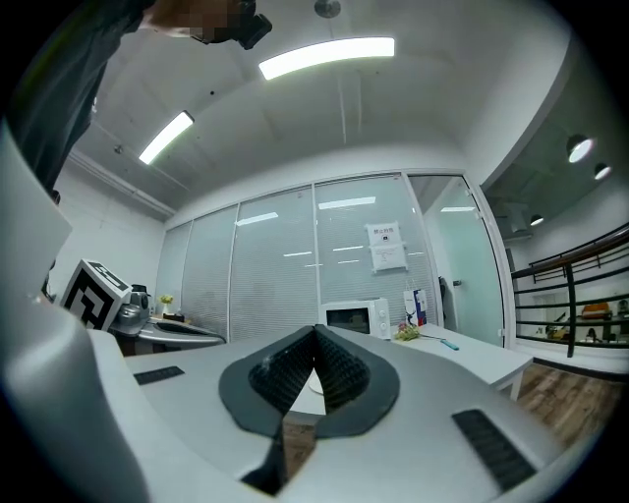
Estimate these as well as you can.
the spot at pixel (246, 121) range from camera (feet): 6
the spot at pixel (234, 204) vs the spot at pixel (270, 285) closest: spot at pixel (270, 285)
the spot at pixel (271, 251)/the spot at pixel (234, 218) farther from lens: spot at pixel (234, 218)
